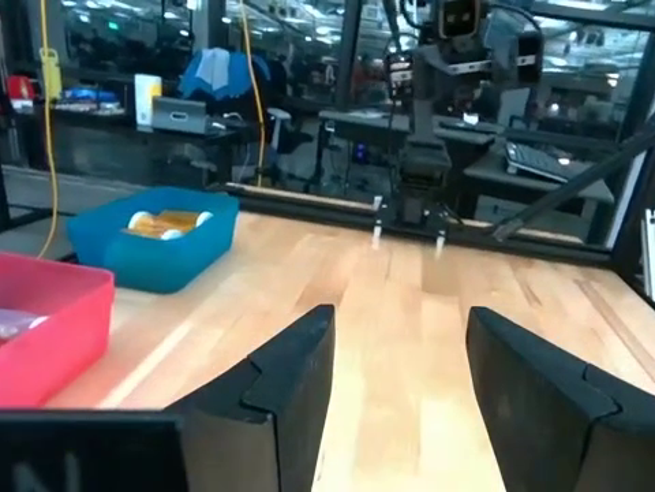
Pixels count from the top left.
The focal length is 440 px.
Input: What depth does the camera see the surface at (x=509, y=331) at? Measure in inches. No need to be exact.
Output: 3
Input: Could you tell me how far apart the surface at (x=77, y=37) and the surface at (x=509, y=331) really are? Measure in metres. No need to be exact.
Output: 3.96
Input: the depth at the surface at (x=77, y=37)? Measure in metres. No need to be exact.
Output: 3.28
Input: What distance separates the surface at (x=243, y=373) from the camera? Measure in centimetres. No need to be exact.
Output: 7
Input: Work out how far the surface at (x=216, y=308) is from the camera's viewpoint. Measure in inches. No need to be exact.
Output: 19
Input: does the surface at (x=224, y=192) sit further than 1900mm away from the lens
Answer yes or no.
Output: No
